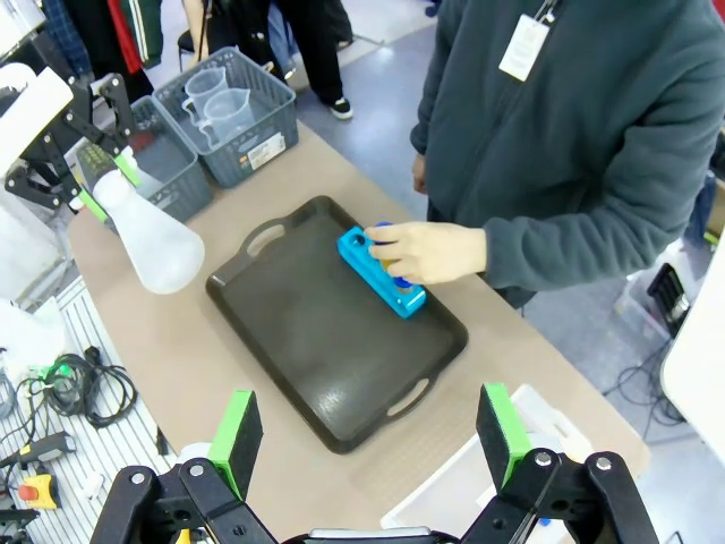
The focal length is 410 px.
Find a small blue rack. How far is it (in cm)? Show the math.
Position in the image: (354, 244)
Endpoints: (343, 236), (418, 309)
Size in the image = √((418 − 343)² + (309 − 236)²) = 105 px
Physical size ≈ 17.5 cm
Distance from the camera = focal length × physical size / size in the image = 410 × 17.5 / 105 = 68.3 cm
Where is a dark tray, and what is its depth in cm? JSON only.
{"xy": [333, 346], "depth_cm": 66.7}
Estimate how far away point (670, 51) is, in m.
0.312
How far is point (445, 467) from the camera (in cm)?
57.5
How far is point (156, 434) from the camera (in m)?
0.722
